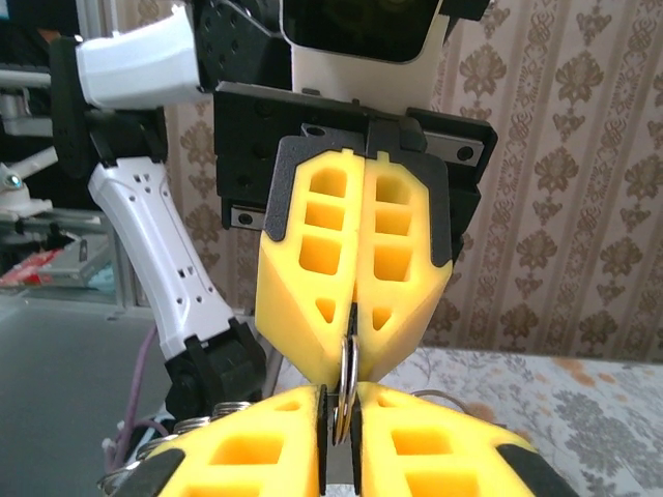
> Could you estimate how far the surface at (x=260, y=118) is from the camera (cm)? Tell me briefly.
The z-distance from the camera to the surface at (x=260, y=118) is 13.6 cm.
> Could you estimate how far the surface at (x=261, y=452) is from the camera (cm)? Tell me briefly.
The z-distance from the camera to the surface at (x=261, y=452) is 7.2 cm.
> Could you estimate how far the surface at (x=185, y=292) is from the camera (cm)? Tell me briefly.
The z-distance from the camera to the surface at (x=185, y=292) is 37.5 cm.
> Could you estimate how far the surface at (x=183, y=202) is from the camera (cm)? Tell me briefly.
The z-distance from the camera to the surface at (x=183, y=202) is 67.7 cm.
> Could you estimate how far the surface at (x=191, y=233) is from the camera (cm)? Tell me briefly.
The z-distance from the camera to the surface at (x=191, y=233) is 69.5 cm.
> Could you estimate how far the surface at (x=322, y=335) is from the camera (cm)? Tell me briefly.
The z-distance from the camera to the surface at (x=322, y=335) is 9.2 cm.
